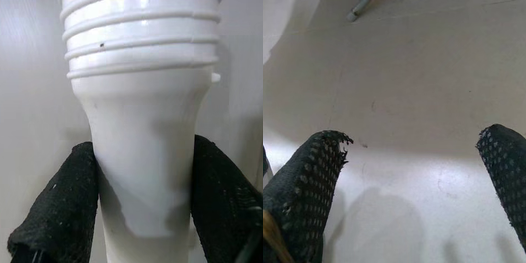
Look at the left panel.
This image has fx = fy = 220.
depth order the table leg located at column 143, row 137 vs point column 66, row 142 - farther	point column 66, row 142
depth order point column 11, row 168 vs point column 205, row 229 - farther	point column 11, row 168
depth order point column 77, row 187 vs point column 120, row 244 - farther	point column 120, row 244
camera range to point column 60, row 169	0.07 m
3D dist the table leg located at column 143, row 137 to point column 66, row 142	0.07 m
